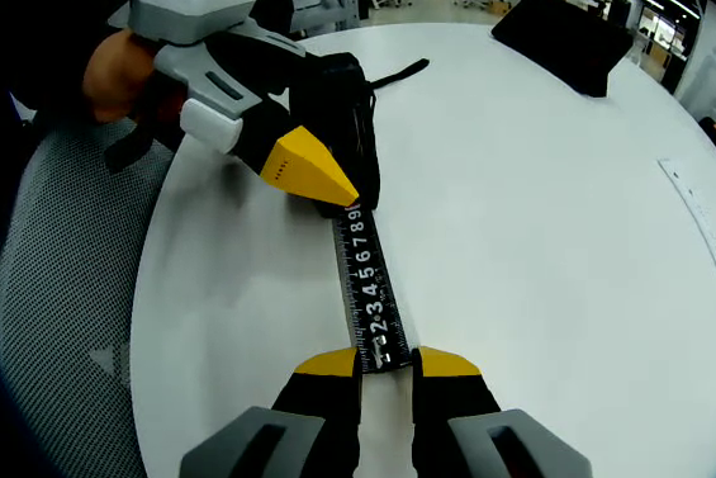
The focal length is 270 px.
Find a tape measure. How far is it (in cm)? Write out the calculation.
Position in the image: (373, 311)
Edges: (343, 296), (390, 283)
Size in pixels = √((390 - 343)² + (296 - 283)²) = 49 px
Real size ≈ 2.3 cm
Depth = focal length × real size / size in pixels = 270 × 2.3 / 49 = 12.7 cm
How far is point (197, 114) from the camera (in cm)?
10.1
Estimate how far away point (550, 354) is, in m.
0.117
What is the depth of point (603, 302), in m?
0.128
